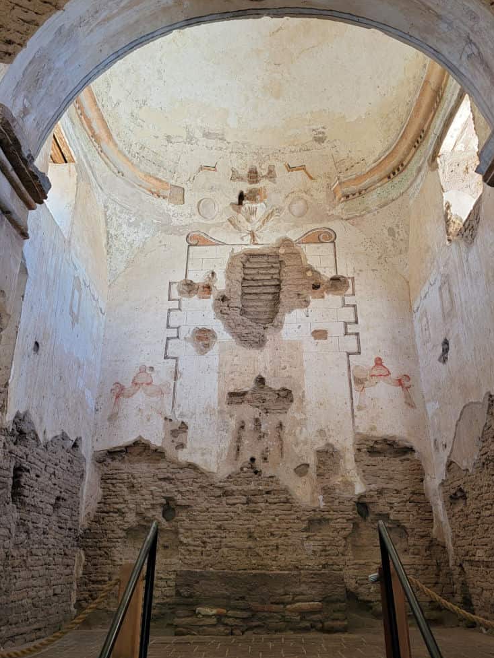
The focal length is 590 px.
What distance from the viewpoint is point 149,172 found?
9.86 metres

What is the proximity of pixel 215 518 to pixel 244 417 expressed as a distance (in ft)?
4.75

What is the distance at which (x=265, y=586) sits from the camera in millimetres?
7449

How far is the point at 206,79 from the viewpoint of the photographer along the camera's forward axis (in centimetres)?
993

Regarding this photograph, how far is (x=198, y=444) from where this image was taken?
8.55m

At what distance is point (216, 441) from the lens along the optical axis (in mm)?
8545

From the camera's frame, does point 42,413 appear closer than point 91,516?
Yes

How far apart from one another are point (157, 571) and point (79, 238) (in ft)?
15.3

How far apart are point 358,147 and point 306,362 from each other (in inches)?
149

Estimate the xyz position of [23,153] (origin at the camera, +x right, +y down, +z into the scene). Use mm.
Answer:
(-1392, -1099, 3714)

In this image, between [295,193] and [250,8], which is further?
[295,193]

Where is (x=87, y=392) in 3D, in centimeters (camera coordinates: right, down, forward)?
(-227, 91, 852)

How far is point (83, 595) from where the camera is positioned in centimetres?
787

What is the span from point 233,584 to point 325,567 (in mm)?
1253

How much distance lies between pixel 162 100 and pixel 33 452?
6.14 meters

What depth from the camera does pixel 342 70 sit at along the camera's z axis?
9698mm

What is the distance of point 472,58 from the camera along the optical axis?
408 cm

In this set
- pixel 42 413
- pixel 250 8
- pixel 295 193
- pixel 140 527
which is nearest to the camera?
pixel 250 8

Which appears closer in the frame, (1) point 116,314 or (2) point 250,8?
(2) point 250,8

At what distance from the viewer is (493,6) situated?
12.1ft

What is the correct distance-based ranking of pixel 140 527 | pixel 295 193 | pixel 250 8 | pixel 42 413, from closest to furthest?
pixel 250 8 → pixel 42 413 → pixel 140 527 → pixel 295 193

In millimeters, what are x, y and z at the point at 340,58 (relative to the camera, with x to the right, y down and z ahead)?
(1539, -4447, 9625)

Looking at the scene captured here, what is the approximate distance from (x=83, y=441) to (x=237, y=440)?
2.14 meters
